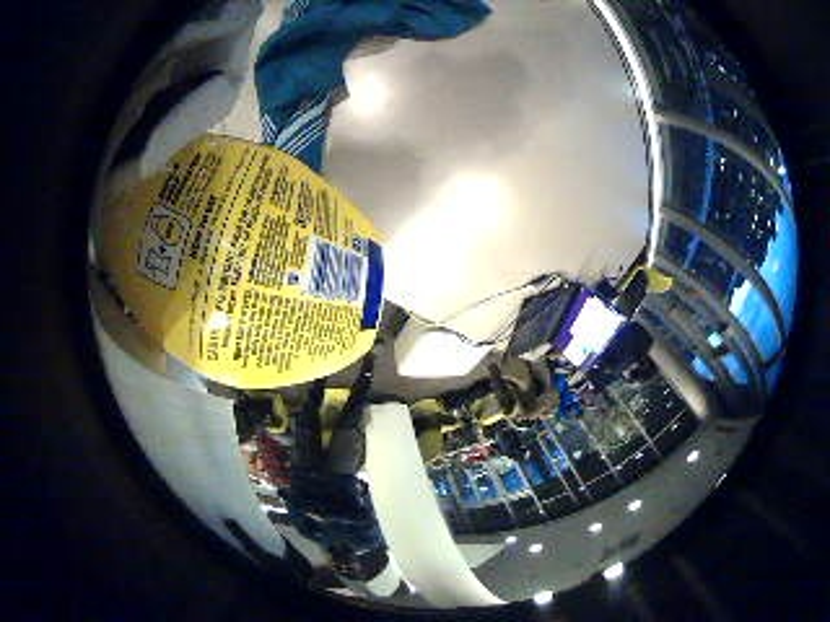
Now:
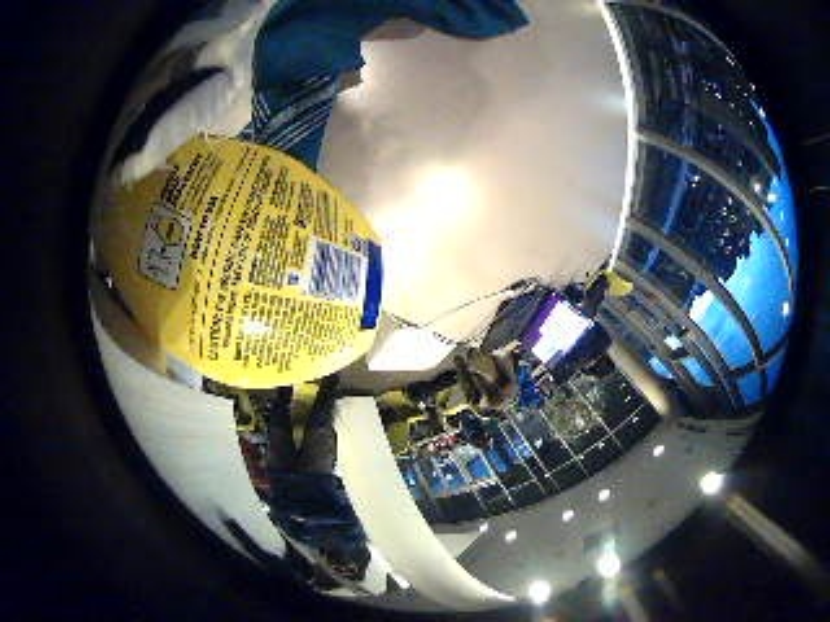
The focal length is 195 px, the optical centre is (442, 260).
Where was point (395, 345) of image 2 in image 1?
[422, 350]
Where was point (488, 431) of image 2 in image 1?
[525, 443]
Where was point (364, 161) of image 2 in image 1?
[361, 162]
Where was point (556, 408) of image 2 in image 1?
[596, 418]
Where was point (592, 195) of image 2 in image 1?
[611, 179]
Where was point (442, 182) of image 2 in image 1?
[437, 173]
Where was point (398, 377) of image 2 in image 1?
[432, 384]
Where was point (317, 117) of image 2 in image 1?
[316, 128]
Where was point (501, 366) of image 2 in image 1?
[536, 373]
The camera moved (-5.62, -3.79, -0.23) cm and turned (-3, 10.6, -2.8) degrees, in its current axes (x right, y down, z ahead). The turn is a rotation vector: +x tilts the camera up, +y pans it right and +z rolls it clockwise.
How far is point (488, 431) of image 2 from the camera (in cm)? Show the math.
Match in image 1: (525, 443)
Lens distortion: too large to triangulate
Depth ≈ 321.3 cm
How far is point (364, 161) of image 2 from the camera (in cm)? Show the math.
Match in image 1: (361, 162)
Lens distortion: too large to triangulate
Depth ≈ 23.1 cm
